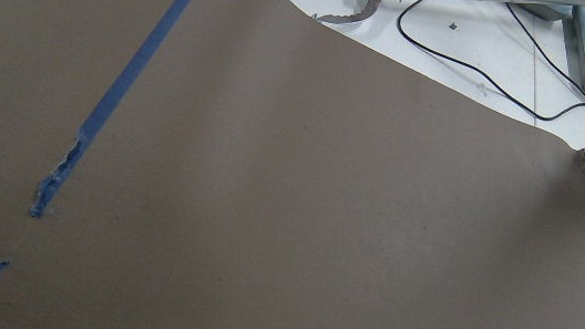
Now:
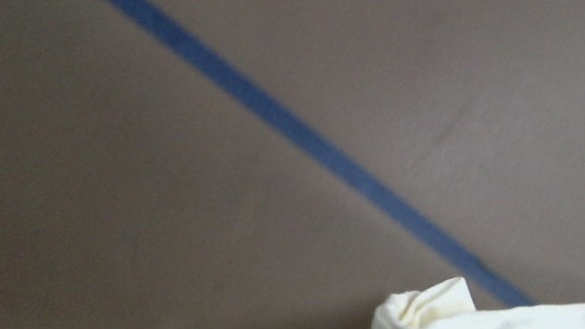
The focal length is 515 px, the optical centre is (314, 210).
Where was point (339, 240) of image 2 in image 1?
out of view
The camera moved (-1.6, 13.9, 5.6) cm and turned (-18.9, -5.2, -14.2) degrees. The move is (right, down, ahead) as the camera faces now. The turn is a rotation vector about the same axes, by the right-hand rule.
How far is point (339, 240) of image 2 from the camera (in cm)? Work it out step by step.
Match in image 1: out of view, so can't triangulate
Estimated depth ~ 21.3 cm
